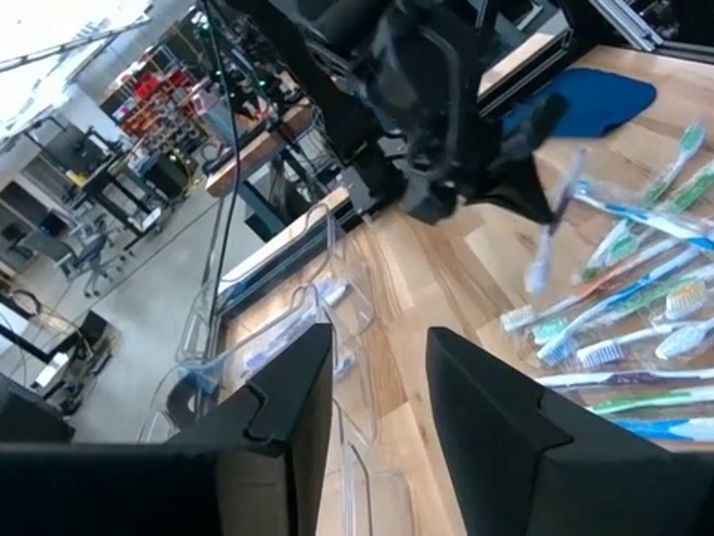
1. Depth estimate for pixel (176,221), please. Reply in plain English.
Seen from the camera, pixel (176,221) lies at a depth of 211.9 in.
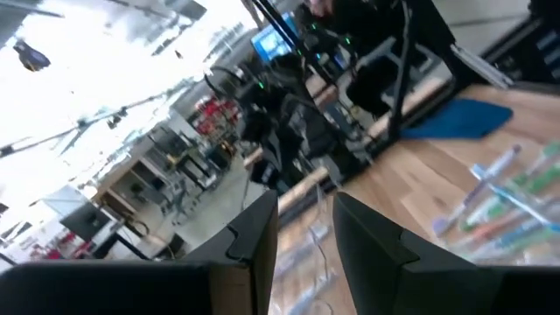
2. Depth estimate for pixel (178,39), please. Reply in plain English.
Seen from the camera, pixel (178,39) lies at a depth of 197.6 in.
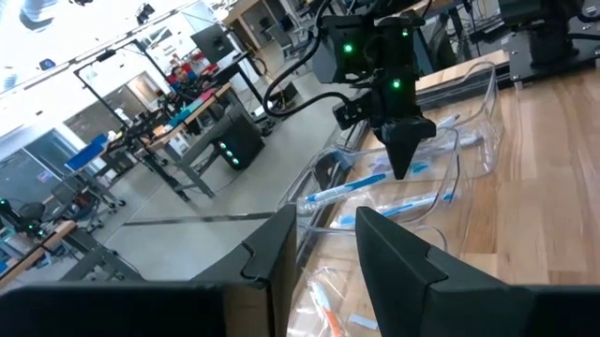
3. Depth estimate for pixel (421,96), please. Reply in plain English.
Seen from the camera, pixel (421,96) lies at a depth of 27.2 in.
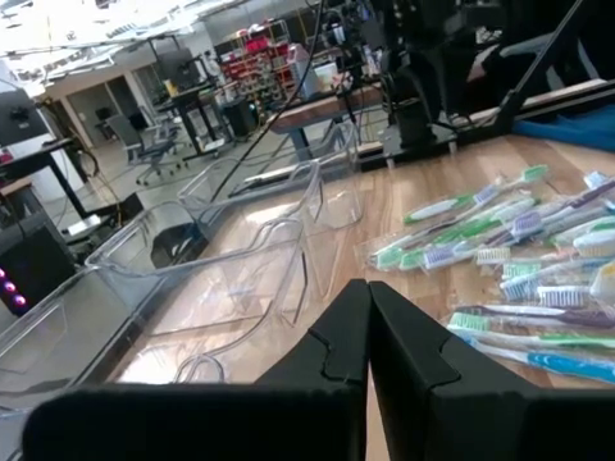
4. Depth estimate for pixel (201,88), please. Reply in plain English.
Seen from the camera, pixel (201,88) lies at a depth of 212.2 in.
